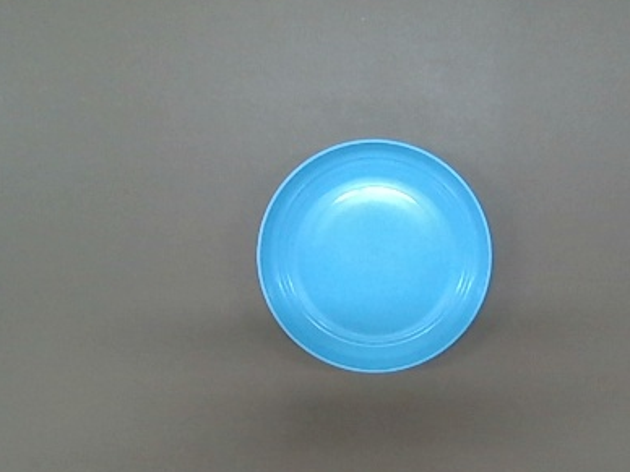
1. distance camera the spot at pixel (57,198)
About 58.3cm
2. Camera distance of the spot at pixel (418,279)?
About 54.2cm
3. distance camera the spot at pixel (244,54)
About 55.4cm
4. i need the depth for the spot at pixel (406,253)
About 54.2cm
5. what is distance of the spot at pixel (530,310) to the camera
About 54.1cm
